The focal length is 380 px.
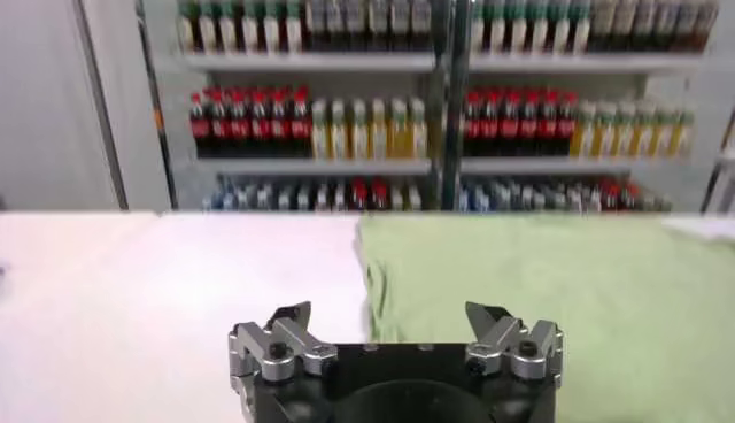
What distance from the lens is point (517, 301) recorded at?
18.07 inches

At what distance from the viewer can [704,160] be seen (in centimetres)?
137.5

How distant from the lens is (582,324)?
1.370 feet

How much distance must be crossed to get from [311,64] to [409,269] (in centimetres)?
99.1

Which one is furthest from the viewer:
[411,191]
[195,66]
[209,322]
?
[411,191]

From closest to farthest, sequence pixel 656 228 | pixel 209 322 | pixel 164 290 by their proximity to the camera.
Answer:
pixel 209 322 → pixel 164 290 → pixel 656 228

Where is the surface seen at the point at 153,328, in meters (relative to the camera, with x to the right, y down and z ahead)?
(-0.234, 0.120, 0.411)

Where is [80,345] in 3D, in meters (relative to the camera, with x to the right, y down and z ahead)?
(-0.293, 0.130, 0.383)

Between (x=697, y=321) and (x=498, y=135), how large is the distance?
1.07m

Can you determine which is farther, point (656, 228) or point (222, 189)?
point (222, 189)

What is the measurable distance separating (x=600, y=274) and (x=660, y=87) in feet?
5.03

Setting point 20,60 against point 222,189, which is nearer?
point 222,189

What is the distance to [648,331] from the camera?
16.14 inches

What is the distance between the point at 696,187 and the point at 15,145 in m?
3.17

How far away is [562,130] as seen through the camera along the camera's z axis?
1389 millimetres

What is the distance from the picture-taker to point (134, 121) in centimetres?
191.3

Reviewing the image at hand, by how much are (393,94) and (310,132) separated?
461 mm

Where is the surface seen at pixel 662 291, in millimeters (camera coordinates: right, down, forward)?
(377, 94, 481)

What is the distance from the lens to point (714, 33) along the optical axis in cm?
131.6

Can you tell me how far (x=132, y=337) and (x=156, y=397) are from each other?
96 millimetres

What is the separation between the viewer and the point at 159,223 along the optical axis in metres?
0.66

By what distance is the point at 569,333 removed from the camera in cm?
40.2

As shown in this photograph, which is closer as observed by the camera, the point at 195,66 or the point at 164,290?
the point at 164,290
